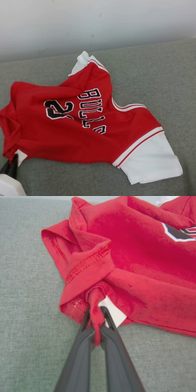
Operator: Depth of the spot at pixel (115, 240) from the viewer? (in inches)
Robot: The depth is 5.8 in.
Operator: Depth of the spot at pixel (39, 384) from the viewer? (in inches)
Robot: The depth is 3.5 in.
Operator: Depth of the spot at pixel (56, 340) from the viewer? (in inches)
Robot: The depth is 4.1 in.
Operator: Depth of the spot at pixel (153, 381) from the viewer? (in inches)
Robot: The depth is 3.8 in.
